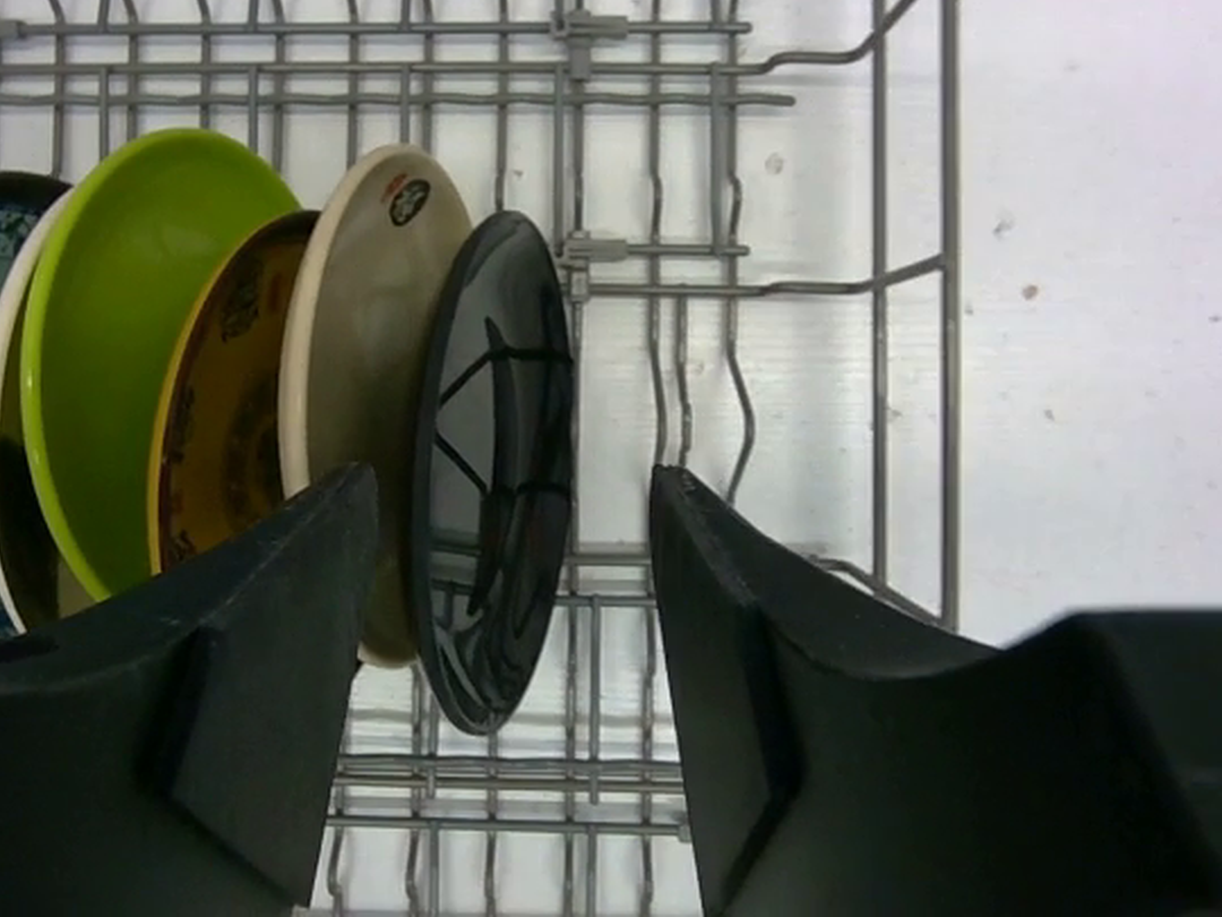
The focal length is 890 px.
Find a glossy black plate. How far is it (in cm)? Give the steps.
Pixel: (505, 465)
Opposite edges: (483, 733), (504, 214)
Size in pixels = sqrt((504 - 483)^2 + (733 - 214)^2) = 519 px
Actual size: about 13.8 cm
Depth = focal length * actual size / size in pixels = 890 * 13.8 / 519 = 23.7 cm
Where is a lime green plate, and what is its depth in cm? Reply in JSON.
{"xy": [173, 202], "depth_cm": 24.5}
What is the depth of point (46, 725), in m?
0.050
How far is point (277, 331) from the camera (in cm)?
25.5
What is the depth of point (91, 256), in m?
0.213
